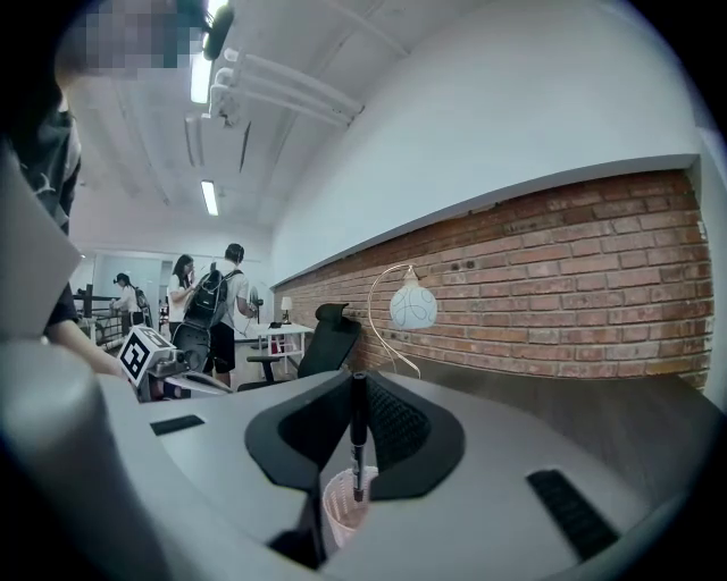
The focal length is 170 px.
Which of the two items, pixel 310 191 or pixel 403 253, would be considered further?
pixel 310 191

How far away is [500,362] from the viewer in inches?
21.66

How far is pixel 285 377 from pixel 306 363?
1219 millimetres

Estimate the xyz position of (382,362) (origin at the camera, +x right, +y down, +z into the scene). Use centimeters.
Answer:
(11.3, 47.8, 106.3)

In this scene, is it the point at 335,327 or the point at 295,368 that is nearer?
the point at 335,327

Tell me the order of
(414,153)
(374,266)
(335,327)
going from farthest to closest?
(335,327), (374,266), (414,153)

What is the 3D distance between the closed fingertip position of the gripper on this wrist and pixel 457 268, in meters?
0.77

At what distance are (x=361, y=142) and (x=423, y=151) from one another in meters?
0.72

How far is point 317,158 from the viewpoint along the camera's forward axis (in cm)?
194.6

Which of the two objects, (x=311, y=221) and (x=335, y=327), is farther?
(x=311, y=221)

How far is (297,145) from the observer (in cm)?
191.3

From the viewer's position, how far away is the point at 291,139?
1784 millimetres

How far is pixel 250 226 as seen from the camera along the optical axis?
12.626 feet

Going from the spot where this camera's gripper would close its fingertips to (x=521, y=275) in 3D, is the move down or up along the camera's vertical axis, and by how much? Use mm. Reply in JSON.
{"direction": "up", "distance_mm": 106}

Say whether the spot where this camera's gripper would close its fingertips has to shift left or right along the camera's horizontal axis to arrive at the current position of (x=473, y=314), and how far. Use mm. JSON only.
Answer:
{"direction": "right", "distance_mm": 471}

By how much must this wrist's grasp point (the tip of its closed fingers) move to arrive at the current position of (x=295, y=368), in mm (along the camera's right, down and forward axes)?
(-1049, 1164, 2293)

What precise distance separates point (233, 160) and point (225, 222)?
213.2cm

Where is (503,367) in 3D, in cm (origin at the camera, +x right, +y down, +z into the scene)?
(55.0, 31.0, 53.6)

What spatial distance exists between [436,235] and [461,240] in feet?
0.45

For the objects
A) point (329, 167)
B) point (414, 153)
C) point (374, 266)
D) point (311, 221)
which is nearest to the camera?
point (414, 153)

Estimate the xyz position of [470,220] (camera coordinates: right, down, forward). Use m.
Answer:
(0.480, -0.310, 0.677)

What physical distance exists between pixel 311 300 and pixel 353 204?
4.224 ft

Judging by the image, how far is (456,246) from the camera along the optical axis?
2.418 feet

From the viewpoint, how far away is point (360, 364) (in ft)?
4.04

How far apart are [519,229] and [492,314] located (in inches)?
14.08

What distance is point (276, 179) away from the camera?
2.59 m

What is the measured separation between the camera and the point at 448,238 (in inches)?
30.20
